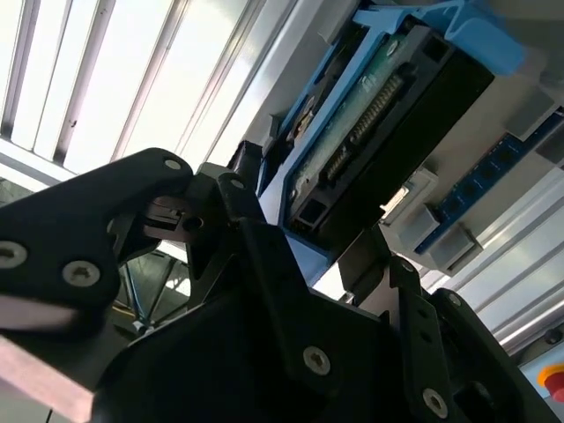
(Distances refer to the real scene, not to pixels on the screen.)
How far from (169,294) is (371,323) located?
152.9 centimetres

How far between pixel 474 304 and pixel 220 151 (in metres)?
0.29

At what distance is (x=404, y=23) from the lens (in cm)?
10.1

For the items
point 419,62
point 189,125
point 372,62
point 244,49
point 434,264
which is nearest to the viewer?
point 419,62

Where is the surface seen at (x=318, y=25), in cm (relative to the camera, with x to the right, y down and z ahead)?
(2.4, -11.5, 21.7)

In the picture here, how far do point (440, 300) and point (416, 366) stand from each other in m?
0.04

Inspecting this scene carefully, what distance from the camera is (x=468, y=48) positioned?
0.08 meters

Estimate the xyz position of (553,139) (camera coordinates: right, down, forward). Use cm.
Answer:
(18.6, -4.8, 23.5)

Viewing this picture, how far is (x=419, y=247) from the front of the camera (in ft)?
0.89

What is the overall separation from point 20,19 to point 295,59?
180 millimetres

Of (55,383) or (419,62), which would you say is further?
(419,62)

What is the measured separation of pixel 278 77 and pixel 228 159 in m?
0.07

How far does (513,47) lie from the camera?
75 millimetres

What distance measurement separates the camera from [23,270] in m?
0.06

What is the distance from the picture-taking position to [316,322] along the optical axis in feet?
0.24

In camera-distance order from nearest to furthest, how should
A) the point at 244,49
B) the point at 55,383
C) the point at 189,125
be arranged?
the point at 55,383
the point at 244,49
the point at 189,125

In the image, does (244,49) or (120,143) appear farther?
(120,143)

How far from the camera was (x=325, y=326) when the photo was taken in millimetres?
73

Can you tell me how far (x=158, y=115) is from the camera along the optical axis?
25.4cm

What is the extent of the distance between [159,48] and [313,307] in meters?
0.22

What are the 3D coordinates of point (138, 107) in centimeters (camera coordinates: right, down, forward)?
(-10.3, -7.5, 25.2)

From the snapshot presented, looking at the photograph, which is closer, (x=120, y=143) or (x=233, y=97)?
(x=233, y=97)

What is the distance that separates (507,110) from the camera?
0.23 m
